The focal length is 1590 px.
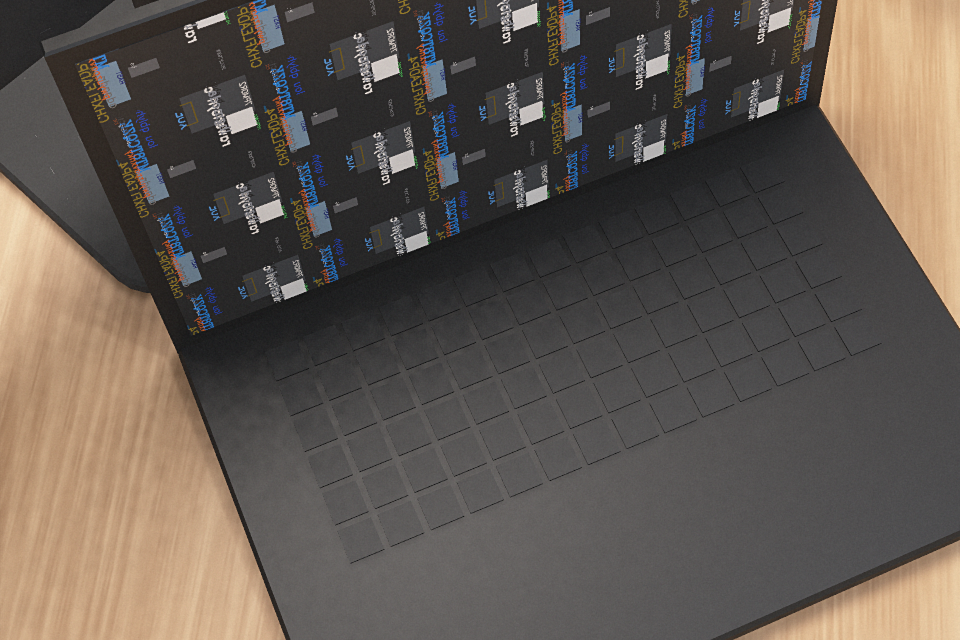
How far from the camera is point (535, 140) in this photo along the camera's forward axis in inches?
28.38

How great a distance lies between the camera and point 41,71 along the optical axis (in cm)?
81.5

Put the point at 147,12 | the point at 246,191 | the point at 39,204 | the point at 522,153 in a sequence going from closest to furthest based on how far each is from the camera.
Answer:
the point at 147,12, the point at 246,191, the point at 522,153, the point at 39,204

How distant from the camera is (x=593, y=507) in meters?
0.700

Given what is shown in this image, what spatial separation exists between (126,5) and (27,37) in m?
0.146

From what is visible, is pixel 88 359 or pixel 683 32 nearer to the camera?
pixel 683 32

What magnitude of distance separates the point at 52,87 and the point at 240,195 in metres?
0.195

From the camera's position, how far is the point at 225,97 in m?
0.619

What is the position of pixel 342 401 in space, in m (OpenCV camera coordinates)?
(-0.063, 0.037, 0.725)

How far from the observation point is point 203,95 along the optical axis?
0.613 m

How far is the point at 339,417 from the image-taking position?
0.722 m

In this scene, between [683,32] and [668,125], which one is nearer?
[683,32]

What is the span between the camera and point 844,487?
2.301 ft

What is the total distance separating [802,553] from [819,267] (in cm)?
14.1

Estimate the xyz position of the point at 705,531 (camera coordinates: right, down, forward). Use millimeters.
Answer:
(99, 92, 694)

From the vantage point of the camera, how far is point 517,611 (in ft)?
2.233

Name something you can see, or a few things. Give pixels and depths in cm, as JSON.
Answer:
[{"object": "laptop", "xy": [528, 308], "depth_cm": 74.4}]

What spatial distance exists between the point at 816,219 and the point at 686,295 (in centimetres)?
7.6
